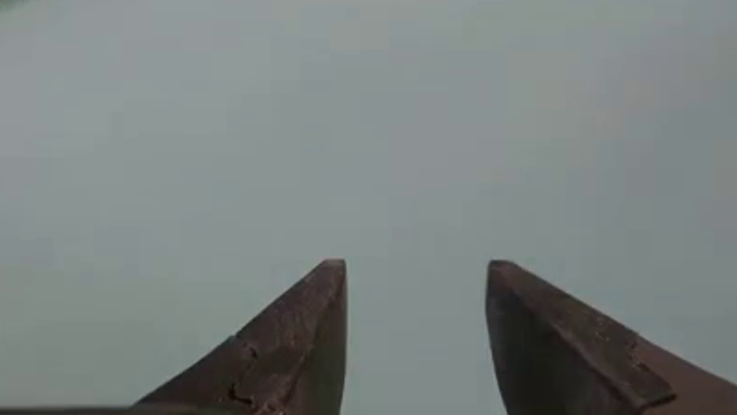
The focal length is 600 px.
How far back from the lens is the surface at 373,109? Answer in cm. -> The depth is 36.9cm.
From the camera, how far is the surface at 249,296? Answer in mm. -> It's about 324mm away.
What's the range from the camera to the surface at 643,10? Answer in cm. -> Around 44.1cm.
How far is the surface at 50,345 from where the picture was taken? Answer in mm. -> The camera is 296mm from the surface at 50,345.
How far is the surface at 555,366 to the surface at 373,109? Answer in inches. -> Best guess: 11.9in.
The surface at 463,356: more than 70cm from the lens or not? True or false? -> False.
